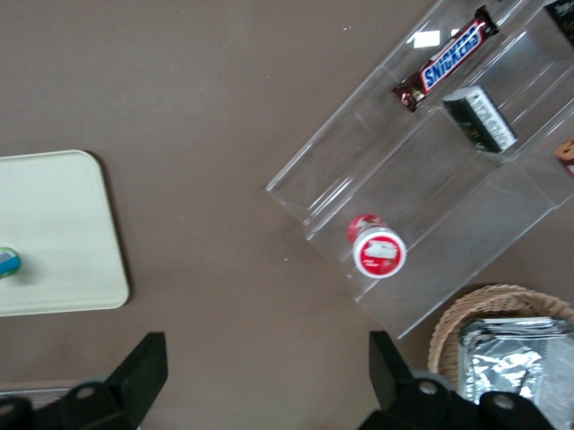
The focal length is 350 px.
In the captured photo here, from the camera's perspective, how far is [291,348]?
0.599 metres

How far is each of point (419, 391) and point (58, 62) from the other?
23.96 inches

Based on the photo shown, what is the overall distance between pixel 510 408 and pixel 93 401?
10.8 cm

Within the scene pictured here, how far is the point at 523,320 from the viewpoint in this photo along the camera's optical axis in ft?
1.626

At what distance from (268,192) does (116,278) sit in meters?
0.298

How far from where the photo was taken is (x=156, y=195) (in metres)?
0.539

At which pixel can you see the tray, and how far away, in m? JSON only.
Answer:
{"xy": [64, 260], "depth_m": 0.572}

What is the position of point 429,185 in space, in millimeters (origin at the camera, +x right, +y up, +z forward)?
(175, 38, 438)

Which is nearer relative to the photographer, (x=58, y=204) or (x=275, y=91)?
(x=275, y=91)

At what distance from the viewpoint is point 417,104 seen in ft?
1.480

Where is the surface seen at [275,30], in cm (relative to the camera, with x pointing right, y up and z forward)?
(-2.1, 25.6, 47.2)

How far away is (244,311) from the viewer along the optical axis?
58.5 centimetres

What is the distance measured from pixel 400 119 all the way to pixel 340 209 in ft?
0.552

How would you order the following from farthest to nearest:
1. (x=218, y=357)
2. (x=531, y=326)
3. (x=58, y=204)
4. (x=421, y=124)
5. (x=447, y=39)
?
(x=218, y=357) > (x=58, y=204) > (x=531, y=326) > (x=447, y=39) > (x=421, y=124)

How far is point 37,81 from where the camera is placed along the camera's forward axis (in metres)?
0.502

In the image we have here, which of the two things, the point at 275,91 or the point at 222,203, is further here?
the point at 222,203

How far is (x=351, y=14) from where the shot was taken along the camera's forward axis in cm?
46.4

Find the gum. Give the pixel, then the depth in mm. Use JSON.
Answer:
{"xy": [7, 262], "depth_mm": 552}

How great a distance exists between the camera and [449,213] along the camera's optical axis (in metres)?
0.380
